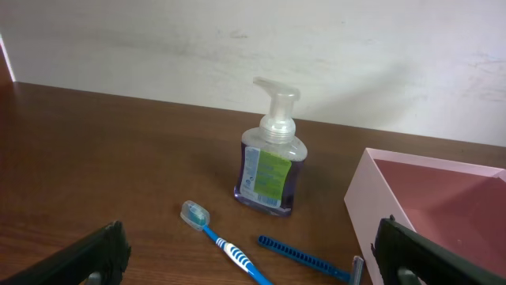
<question>Is the bottle at x=274, y=151 at a distance of less than 30 centimetres from the tips of the gripper fingers? (Y/N)</question>
<answer>Y</answer>
<question>Compute the distance between the fingertips and the blue-and-white toothbrush at x=195, y=217.</question>
<answer>~22.1 centimetres</answer>
